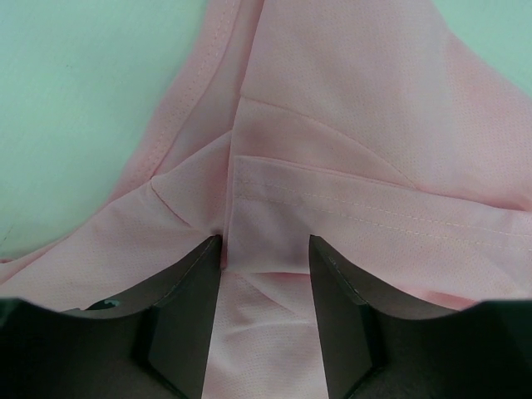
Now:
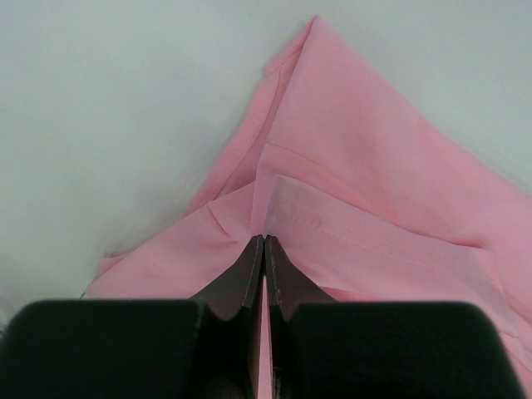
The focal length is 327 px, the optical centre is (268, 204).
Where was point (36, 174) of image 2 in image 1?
out of view
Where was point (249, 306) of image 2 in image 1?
on the gripper
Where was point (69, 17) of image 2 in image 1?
out of view
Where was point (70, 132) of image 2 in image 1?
out of view
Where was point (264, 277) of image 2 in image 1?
on the gripper
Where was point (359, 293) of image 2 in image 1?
hidden
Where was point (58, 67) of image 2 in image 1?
out of view
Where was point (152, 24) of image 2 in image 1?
out of view
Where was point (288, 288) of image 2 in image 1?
on the gripper
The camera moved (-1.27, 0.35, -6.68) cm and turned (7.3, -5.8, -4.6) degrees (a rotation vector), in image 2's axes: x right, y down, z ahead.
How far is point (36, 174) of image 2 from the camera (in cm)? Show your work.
Same point in image 1: out of view, so can't triangulate
Depth by eye ≈ 24.0 cm
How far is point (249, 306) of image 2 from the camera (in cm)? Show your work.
Same point in image 1: it moves with the camera, so can't triangulate
Depth by eye ≈ 7.2 cm
